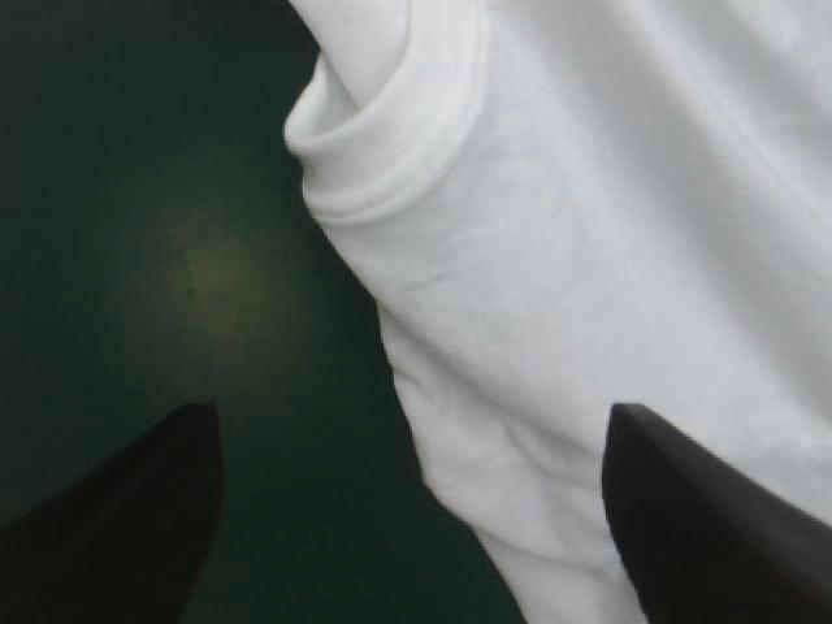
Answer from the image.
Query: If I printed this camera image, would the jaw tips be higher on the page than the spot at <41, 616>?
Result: yes
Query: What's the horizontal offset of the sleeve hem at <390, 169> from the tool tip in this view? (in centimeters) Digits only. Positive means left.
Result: +0.7
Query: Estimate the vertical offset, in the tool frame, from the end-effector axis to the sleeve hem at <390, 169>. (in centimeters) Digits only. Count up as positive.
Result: +3.6
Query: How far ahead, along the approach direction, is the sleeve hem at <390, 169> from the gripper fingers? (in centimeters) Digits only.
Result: 8.7
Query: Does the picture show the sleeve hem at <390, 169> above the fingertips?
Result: yes
